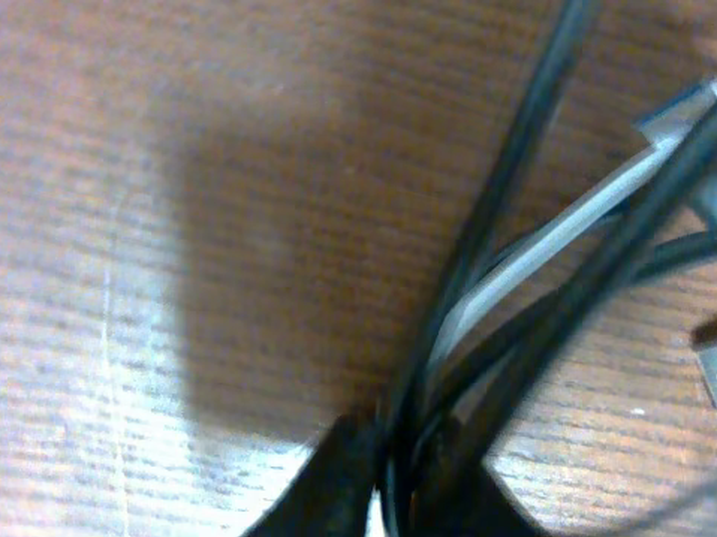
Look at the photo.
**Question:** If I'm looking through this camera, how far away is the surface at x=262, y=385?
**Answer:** Around 93mm.

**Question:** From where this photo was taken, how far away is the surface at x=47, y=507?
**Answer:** 100mm or so.

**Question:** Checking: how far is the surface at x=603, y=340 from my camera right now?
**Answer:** Roughly 91mm from the viewpoint.

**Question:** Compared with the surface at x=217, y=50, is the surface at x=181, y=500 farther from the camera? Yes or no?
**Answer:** yes

